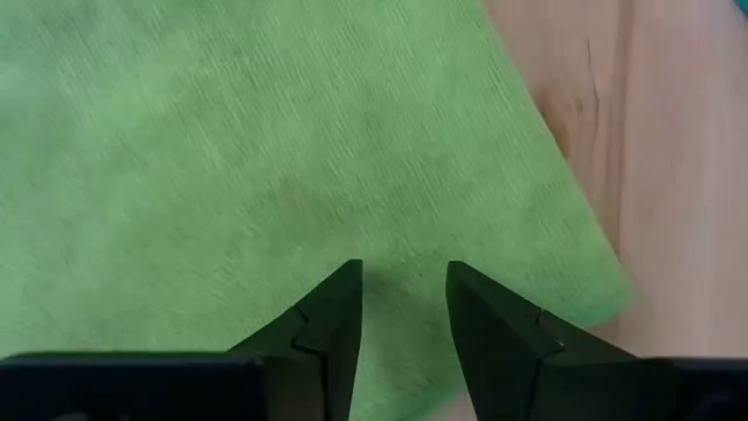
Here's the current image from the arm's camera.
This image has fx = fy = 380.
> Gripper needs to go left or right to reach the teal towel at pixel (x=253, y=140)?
Relative to my fingers, the teal towel at pixel (x=253, y=140) is on my left.
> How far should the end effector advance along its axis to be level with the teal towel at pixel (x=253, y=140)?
The fingertips would come level with the teal towel at pixel (x=253, y=140) after a forward move of 0.7 inches.
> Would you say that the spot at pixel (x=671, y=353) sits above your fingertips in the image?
No.
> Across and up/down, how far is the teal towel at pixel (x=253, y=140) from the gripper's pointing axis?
The sideways and vertical offset from the gripper's axis to the teal towel at pixel (x=253, y=140) is 1.9 inches to the left and 1.4 inches up.
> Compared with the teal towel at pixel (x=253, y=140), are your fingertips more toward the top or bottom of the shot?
The fingertips are nearer the bottom of the shot than the teal towel at pixel (x=253, y=140).
